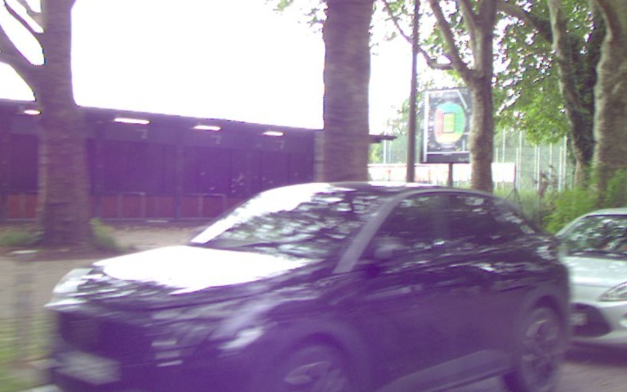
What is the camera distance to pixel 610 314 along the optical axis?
321 inches

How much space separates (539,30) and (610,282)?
27812mm

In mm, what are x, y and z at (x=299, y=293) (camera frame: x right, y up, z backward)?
(-85, -522, -4524)

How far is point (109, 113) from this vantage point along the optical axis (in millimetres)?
22853

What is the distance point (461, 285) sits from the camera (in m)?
5.63

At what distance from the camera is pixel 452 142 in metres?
31.7

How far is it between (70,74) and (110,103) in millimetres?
8066

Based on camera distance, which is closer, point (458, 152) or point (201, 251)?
point (201, 251)

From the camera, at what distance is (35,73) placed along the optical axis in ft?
46.8

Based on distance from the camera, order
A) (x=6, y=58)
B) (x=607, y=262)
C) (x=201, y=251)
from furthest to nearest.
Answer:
(x=6, y=58) → (x=607, y=262) → (x=201, y=251)

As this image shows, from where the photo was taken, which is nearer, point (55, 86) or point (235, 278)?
point (235, 278)

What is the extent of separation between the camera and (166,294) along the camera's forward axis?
14.0 ft

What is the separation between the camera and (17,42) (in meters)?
14.8

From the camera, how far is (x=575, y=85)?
2910cm

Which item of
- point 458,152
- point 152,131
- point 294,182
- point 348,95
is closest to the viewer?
point 294,182

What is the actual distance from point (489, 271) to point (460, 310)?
38 centimetres

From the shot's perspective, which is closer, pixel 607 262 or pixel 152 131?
pixel 607 262

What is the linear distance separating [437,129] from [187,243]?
2691 cm

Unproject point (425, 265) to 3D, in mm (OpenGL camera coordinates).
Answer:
(715, -429, -5379)

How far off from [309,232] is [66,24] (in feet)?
31.3

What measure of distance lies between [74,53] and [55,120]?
2.45 m

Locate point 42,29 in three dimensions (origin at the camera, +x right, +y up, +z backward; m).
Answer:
(-4.94, 2.92, -14.29)

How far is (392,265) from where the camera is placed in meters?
5.13
